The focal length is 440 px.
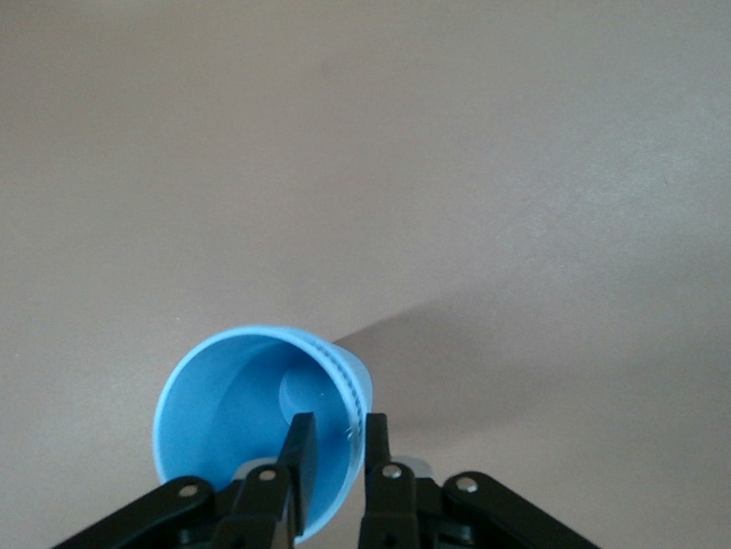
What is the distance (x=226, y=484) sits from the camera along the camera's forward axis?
183mm

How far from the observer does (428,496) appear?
113 millimetres

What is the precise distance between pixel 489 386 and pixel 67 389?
11.83 inches

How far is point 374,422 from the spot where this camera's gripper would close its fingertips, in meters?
0.022

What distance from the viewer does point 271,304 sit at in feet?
0.999

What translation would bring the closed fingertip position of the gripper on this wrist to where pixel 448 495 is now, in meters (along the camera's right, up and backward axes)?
(0.030, 0.007, 0.058)

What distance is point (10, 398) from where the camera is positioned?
0.329 meters

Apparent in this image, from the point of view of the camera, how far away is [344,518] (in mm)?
281

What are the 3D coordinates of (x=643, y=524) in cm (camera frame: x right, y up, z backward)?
(15.9, -14.4, -25.4)

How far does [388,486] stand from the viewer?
0.110 meters

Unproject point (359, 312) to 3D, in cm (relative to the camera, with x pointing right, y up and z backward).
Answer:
(-0.6, -2.4, -29.4)

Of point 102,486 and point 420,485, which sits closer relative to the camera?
point 420,485

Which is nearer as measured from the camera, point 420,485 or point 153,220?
point 420,485

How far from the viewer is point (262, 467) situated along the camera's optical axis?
0.119 metres

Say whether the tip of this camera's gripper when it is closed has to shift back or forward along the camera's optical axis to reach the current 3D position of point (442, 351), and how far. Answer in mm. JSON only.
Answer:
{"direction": "forward", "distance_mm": 119}

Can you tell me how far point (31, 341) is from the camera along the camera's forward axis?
13.03 inches

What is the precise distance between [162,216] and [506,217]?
0.244 meters

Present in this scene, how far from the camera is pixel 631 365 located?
264 mm

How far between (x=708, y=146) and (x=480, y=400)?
0.693 feet

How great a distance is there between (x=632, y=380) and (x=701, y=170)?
0.446 feet

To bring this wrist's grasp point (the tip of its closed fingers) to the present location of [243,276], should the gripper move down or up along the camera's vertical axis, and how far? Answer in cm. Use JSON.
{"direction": "up", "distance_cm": 6.0}

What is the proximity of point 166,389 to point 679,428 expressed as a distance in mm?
277

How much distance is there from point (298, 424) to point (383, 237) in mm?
170

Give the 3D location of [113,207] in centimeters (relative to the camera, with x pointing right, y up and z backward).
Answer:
(-19.3, 5.2, -33.2)

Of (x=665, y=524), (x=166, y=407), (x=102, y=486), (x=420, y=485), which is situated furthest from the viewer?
(x=102, y=486)

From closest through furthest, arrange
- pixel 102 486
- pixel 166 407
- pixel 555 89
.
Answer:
pixel 166 407 < pixel 555 89 < pixel 102 486

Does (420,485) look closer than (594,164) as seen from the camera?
Yes
